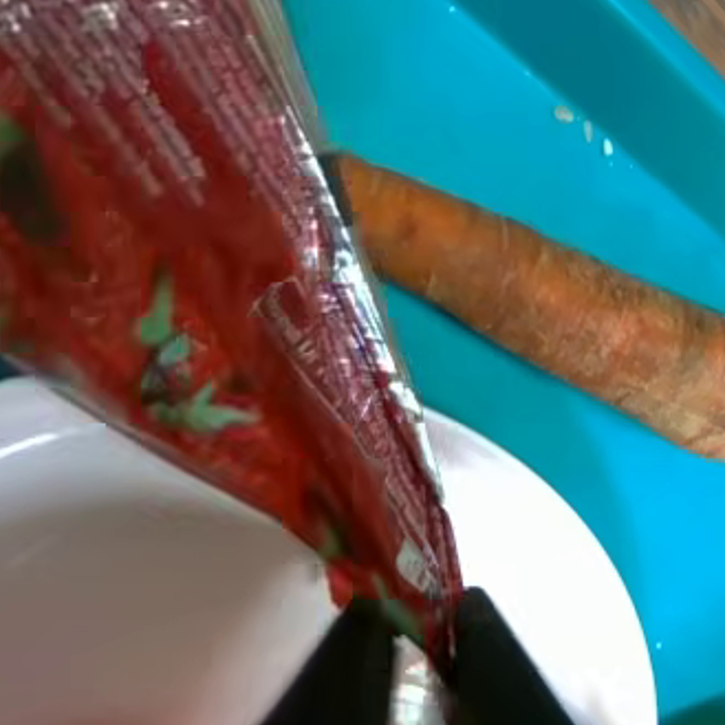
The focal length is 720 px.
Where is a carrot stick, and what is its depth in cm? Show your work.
Pixel: (576, 307)
Opposite edges: (546, 369), (596, 258)
Span in pixels = sqrt((596 - 546)^2 + (369 - 258)^2) = 122 px
True span: about 2.1 cm
Distance from the camera = focal length * true span / span in pixels = 720 * 2.1 / 122 = 12.4 cm
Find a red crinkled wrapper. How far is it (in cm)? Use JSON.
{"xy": [159, 274], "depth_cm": 9.1}
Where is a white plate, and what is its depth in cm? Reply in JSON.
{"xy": [49, 582], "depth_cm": 12.0}
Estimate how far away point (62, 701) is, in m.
0.125
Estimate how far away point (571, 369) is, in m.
0.124
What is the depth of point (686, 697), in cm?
17.8
